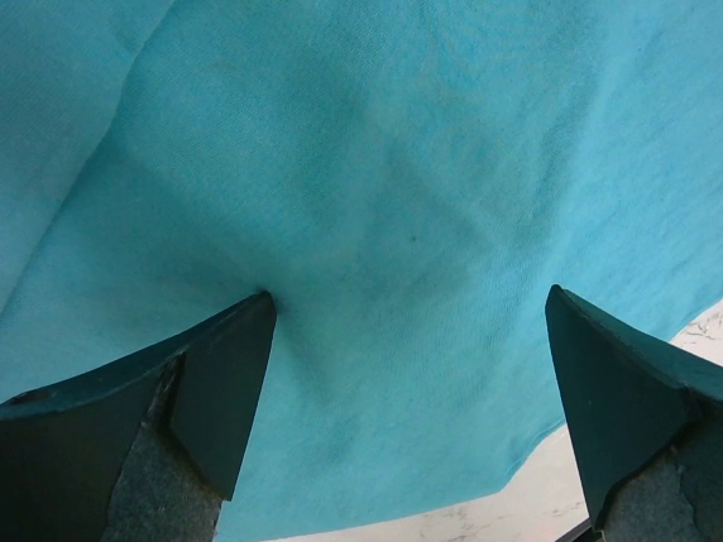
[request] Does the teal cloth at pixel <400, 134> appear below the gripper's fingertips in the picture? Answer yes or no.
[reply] No.
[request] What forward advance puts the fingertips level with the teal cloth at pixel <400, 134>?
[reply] 0.028 m.
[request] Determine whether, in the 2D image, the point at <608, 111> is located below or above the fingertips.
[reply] Above.
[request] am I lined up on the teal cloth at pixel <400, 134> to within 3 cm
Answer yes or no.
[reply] No.
